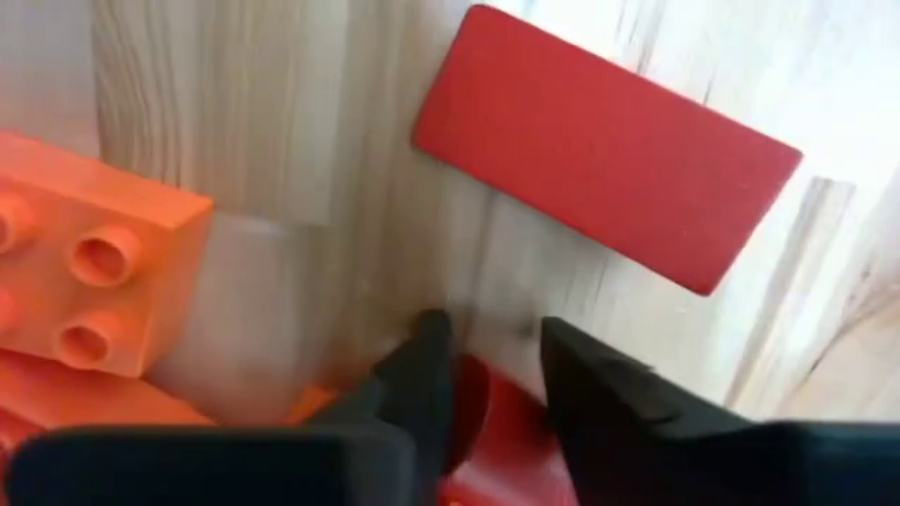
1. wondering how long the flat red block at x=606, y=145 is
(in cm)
approximately 6 cm
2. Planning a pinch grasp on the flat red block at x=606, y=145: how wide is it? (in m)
approximately 0.03 m
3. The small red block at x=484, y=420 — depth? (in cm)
approximately 9 cm
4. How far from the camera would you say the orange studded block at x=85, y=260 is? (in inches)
approximately 3 in
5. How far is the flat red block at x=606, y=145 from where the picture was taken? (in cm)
approximately 8 cm
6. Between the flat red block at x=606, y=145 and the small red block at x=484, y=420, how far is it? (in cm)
approximately 6 cm
